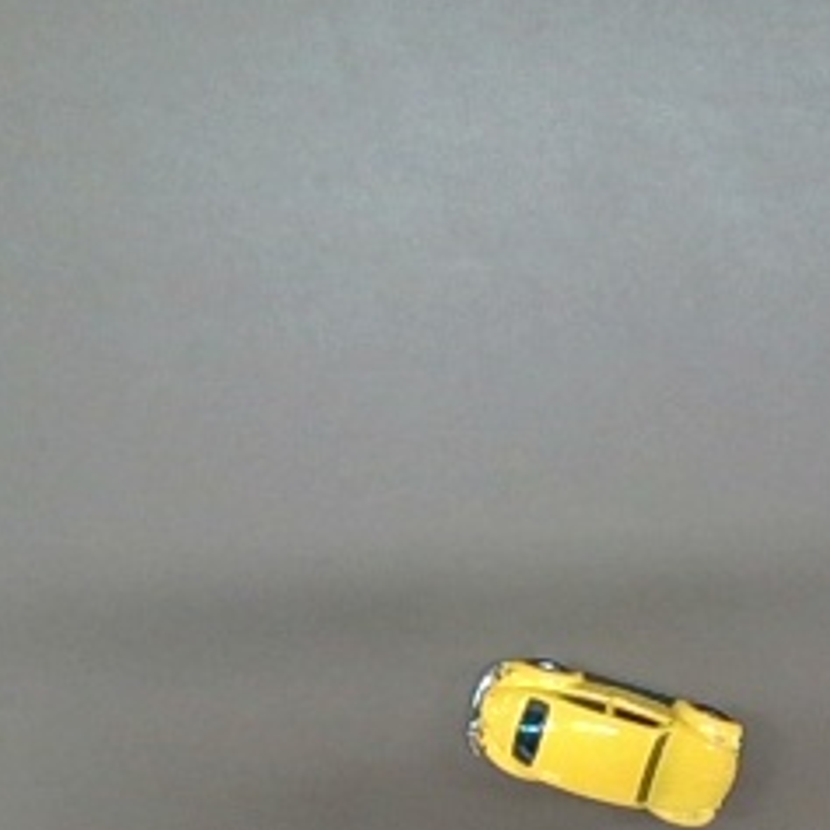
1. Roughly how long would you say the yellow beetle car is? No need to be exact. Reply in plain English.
At full length, the yellow beetle car measures close to 4 inches.
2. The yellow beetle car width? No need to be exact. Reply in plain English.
The yellow beetle car is roughly 2 inches across.
